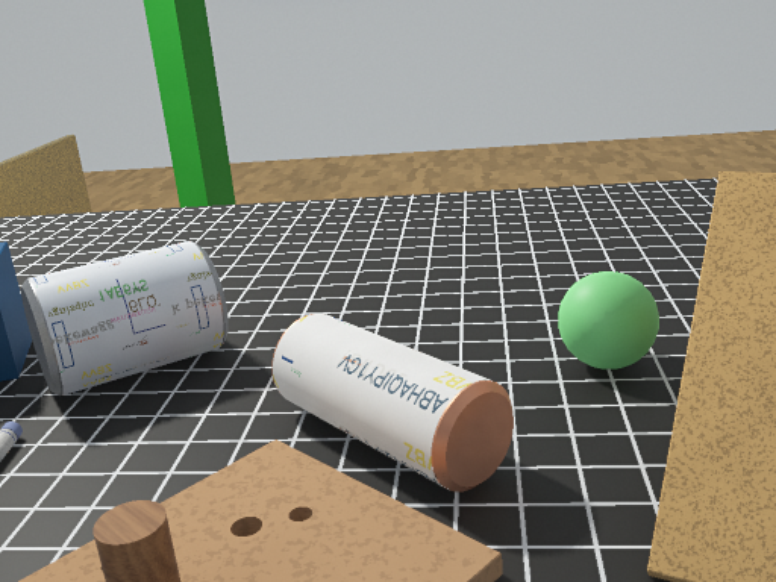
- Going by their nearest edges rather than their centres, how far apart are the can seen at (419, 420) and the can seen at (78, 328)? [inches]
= 3.1
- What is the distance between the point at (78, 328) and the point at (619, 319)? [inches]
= 12.1
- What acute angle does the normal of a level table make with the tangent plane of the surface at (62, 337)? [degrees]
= 17
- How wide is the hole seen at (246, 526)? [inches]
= 0.5
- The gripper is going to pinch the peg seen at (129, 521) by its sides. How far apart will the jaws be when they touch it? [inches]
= 0.9
